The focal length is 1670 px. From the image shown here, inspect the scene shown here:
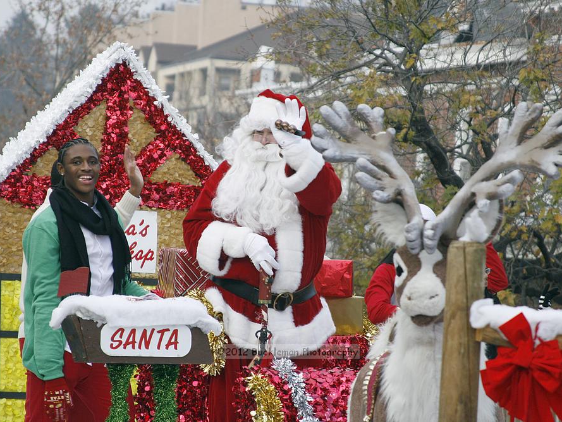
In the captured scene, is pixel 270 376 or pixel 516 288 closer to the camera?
pixel 270 376

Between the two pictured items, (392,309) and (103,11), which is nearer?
(392,309)

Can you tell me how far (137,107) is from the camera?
13.0 m

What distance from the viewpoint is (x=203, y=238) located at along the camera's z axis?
9.51 meters

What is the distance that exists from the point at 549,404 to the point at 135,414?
4.55 meters

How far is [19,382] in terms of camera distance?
12.5 meters

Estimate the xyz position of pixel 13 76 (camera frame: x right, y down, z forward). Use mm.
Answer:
(-8095, -4076, 50564)

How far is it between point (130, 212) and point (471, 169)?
29.1 feet

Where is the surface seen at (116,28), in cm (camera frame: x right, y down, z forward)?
(-403, -446, 4077)

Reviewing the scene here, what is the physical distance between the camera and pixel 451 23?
16884 millimetres

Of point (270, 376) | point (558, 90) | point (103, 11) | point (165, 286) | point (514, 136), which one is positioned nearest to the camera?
point (514, 136)

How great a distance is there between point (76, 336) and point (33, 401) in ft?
4.08

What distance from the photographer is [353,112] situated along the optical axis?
1815 centimetres

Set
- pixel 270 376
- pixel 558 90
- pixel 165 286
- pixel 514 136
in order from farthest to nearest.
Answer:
pixel 558 90, pixel 165 286, pixel 270 376, pixel 514 136

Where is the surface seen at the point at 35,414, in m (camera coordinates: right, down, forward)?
(-1.24, 1.03, 8.46)

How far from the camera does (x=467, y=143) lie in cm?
1793

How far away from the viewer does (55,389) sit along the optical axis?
8.09 meters

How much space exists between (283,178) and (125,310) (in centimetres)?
201

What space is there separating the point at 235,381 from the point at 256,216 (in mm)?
1148

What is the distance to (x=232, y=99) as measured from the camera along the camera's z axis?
44.1 metres

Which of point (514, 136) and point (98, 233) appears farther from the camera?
point (98, 233)

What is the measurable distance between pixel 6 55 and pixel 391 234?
125ft

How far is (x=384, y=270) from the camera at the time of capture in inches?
394
